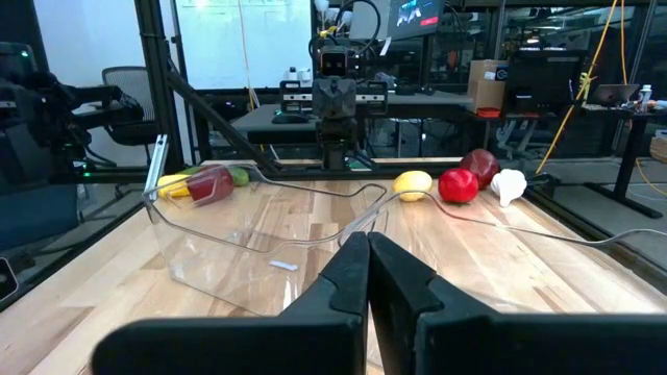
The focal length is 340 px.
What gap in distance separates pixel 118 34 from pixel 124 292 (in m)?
3.325

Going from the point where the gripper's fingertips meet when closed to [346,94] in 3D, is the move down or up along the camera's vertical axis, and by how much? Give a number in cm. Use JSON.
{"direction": "up", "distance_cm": 18.0}

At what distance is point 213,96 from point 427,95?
8.413 ft

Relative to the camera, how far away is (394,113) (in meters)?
1.058

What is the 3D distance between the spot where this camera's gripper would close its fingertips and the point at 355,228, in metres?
0.428

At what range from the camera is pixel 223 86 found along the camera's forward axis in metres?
3.097

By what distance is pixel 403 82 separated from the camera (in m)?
1.348

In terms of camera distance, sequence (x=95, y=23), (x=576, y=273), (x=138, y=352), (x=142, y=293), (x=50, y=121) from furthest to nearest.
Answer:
(x=95, y=23) > (x=50, y=121) > (x=576, y=273) > (x=142, y=293) > (x=138, y=352)

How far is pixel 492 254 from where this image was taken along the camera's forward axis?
459 mm

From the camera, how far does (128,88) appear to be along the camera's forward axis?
2933 mm

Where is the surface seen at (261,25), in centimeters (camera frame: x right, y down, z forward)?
(-68.9, -144.7, 296.7)

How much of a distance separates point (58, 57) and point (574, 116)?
12.549ft

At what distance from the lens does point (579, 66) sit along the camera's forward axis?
210.0 cm

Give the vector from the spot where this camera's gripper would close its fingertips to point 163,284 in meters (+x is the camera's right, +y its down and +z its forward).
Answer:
(-0.220, 0.095, 0.290)

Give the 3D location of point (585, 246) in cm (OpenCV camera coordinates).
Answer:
(35.0, 8.1, 47.7)

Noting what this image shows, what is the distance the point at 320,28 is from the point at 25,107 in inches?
114.31

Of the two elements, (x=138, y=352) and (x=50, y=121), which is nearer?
(x=138, y=352)

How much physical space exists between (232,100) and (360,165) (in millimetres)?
2658

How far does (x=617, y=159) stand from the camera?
3.838m

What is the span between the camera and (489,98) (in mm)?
2264

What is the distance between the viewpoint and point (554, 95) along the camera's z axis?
2.164 meters

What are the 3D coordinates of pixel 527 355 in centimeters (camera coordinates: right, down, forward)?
(2.0, 1.8, 3.6)

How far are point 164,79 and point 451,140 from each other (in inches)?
127.38

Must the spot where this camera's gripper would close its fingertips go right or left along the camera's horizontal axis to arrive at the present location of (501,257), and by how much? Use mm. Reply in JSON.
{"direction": "right", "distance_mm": 208}

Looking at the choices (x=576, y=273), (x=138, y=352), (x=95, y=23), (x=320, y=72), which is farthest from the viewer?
(x=95, y=23)

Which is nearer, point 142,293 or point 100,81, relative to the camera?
point 142,293

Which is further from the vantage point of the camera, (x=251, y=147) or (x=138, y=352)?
(x=251, y=147)
